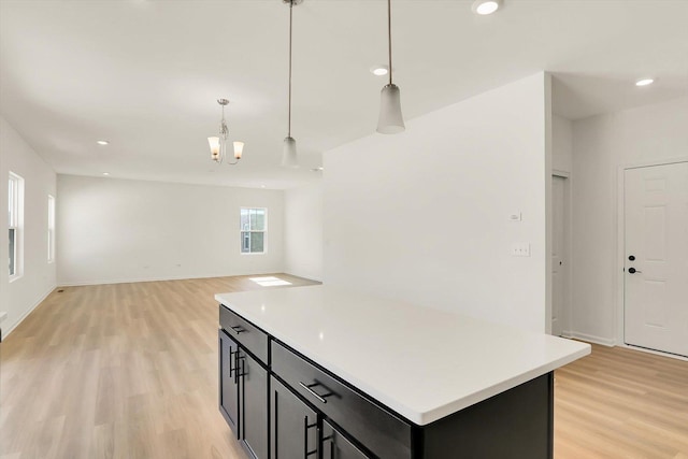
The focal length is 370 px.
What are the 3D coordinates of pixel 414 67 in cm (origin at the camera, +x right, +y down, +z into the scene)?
(58, -133, 303)

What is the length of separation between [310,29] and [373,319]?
1.95 metres

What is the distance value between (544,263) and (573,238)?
1.75 metres

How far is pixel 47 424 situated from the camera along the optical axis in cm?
242

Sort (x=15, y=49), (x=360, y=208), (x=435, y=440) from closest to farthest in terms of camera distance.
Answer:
(x=435, y=440), (x=15, y=49), (x=360, y=208)

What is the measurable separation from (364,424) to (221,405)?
1682mm

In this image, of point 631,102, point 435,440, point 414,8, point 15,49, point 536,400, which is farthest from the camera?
point 631,102

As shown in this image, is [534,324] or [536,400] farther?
[534,324]

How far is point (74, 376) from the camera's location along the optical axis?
10.5 feet

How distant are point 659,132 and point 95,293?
929 centimetres

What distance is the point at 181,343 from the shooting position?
165 inches

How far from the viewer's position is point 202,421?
2475 millimetres

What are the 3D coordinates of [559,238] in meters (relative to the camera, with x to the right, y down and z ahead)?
(2.56, 0.10, 4.38)

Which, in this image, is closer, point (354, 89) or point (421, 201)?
point (354, 89)

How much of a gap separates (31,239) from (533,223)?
701 centimetres

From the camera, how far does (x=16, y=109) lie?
3.93 metres

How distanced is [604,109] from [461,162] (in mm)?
1735

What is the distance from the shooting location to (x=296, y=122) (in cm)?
451

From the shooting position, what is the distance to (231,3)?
2178 millimetres

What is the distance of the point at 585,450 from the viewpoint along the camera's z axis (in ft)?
6.99

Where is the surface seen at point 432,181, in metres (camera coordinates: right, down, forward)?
(0.99, -0.54, 4.11)

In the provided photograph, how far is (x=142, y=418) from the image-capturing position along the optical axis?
251 centimetres

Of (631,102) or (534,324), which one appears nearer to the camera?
(534,324)
